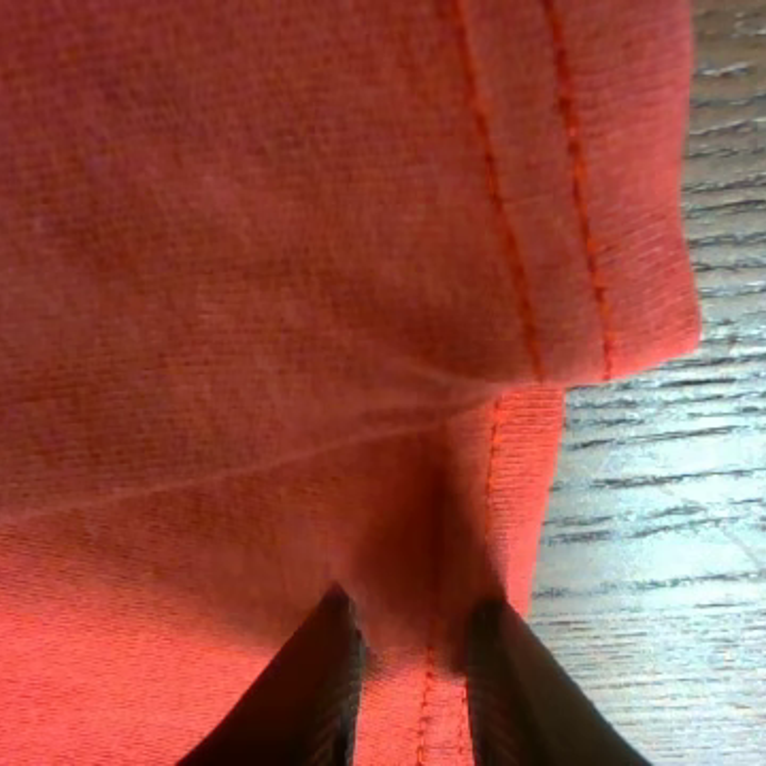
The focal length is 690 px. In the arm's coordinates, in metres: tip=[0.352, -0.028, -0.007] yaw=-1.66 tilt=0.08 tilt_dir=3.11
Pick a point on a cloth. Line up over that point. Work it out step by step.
Cloth: at (196, 262)
Going straight down, the gripper lands at: (409, 631)
Gap right in the image ≈ -0.022 m
Gap up in the image ≈ 0.054 m
Image right, in the arm's axes = (cos(yaw), sin(yaw)) = (cos(-1.66), sin(-1.66)) = (-0.089, -0.996)
Image up, in the arm's axes = (-sin(yaw), cos(yaw)) = (0.996, -0.089)
Move = gap right * image right + gap up * image up = -0.022 * (-0.089, -0.996) + 0.054 * (0.996, -0.089) = (0.056, 0.017) m
Target = tip + move = (0.352, -0.028) + (0.056, 0.017) = (0.408, -0.011) m
Distance to move = sqrt(0.056^2 + 0.017^2) = 0.059 m
Already lined up (within 0.02 m)? 0.059 >= 0.02, so no
